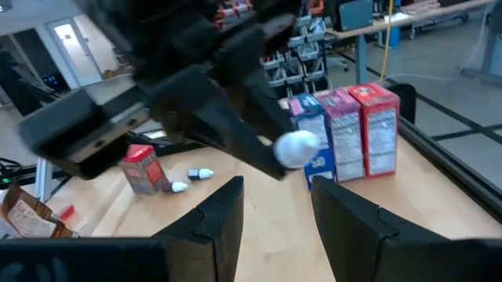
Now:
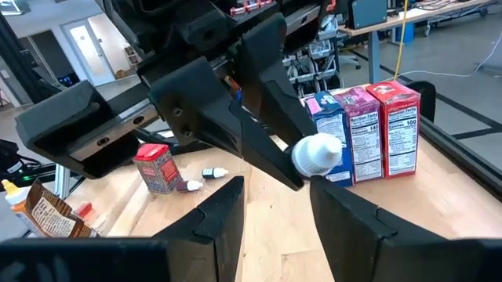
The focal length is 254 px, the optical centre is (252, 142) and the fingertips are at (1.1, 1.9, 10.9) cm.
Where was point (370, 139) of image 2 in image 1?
[351, 140]
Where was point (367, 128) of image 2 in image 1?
[348, 129]
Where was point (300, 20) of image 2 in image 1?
[276, 28]
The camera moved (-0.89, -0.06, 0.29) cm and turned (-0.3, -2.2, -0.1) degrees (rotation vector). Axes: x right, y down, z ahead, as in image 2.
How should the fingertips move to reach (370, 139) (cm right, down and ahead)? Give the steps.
In image 1: (351, 140)
Lens distortion: small
Without the rotation = (351, 140) rotated by (0.3, 2.2, 0.1) degrees = (362, 139)
Parallax in x = 362 - 370 = -8 px, too small to triangulate
Depth by eye ~ 32.8 cm
Right of the camera ~ 15.4 cm
Down from the camera ~ -0.4 cm
From the fingertips = (right, down, depth) - fingertips = (15.4, -0.4, 32.8) - (1.1, 1.9, 10.9) = (14.3, -2.3, 21.9) cm
Between the fingers? no
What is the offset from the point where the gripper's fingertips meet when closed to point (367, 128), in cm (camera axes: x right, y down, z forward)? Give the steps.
In image 1: (348, 129)
Lens distortion: small
Without the rotation = (348, 129) rotated by (0.3, 2.2, 0.1) degrees = (359, 128)
Parallax in x = 359 - 367 = -8 px, too small to triangulate
Depth by eye ~ 32.1 cm
Right of the camera ~ 14.7 cm
Down from the camera ~ -1.8 cm
From the fingertips = (right, down, depth) - fingertips = (14.7, -1.8, 32.1) - (1.1, 1.9, 10.9) = (13.6, -3.7, 21.2) cm
Between the fingers? no
